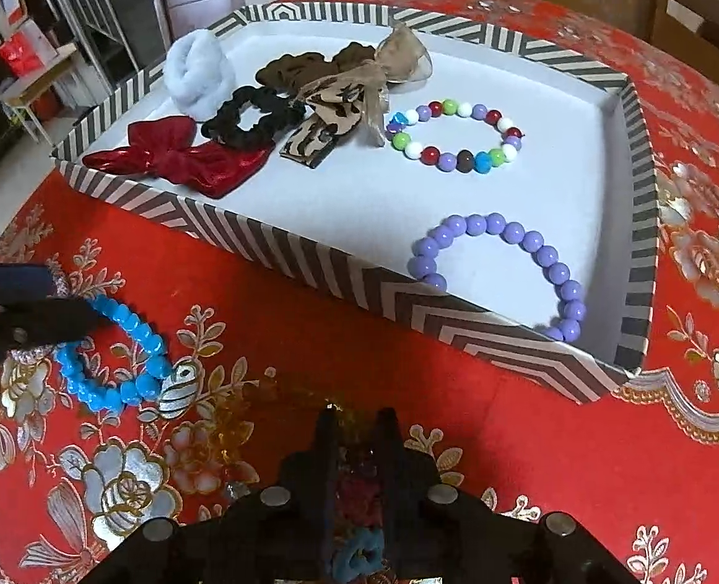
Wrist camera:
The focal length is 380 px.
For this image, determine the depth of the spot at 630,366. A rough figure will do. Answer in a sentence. Seen from the camera, the spot at 630,366 lies at a depth of 4 inches.
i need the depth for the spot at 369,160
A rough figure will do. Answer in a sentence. The range from the camera to the spot at 369,160 is 7 inches.
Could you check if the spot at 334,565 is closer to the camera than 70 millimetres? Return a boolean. false
